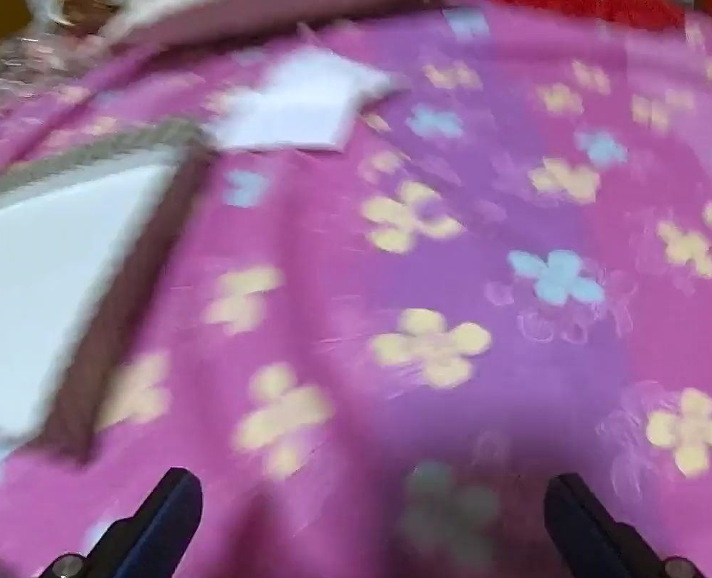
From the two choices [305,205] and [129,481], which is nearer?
[129,481]

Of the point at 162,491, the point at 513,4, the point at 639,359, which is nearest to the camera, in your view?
the point at 162,491

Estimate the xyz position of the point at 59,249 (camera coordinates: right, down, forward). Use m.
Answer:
(-0.211, -0.035, 0.262)

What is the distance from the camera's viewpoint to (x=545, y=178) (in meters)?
0.233

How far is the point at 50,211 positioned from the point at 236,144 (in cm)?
17.5

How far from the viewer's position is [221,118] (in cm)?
31.2

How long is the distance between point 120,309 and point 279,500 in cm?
12.2

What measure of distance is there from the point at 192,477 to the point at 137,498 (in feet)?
0.246

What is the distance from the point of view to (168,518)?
8.5 cm

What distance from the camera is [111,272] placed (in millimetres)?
183

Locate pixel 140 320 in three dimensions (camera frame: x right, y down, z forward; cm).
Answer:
(-11.0, 1.3, 20.5)

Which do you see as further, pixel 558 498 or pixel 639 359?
pixel 639 359

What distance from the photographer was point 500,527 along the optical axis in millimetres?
124

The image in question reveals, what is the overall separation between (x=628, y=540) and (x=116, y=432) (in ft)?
0.634

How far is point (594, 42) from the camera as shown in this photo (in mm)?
327

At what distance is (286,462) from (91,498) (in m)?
0.094

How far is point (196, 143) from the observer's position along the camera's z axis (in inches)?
10.33

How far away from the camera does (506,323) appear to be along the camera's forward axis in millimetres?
175

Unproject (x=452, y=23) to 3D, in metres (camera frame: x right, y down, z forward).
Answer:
(0.089, -0.263, 0.366)

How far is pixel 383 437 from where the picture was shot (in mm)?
152

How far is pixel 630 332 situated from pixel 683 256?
71 millimetres

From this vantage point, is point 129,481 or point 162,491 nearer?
point 162,491

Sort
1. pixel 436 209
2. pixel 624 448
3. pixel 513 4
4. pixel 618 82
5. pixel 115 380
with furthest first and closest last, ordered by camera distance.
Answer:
1. pixel 513 4
2. pixel 618 82
3. pixel 436 209
4. pixel 115 380
5. pixel 624 448
